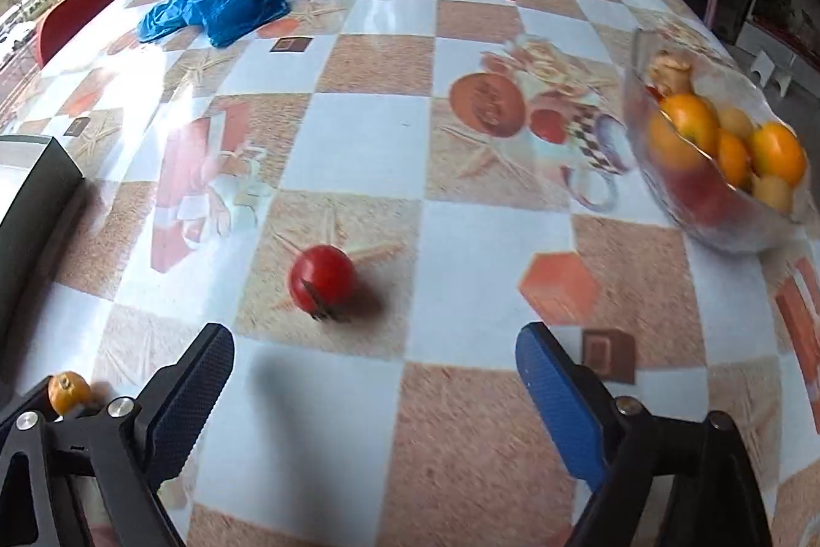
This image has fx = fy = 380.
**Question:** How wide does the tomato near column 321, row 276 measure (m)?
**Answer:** 0.024 metres.

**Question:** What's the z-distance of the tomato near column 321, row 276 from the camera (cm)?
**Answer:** 11.6 centimetres.

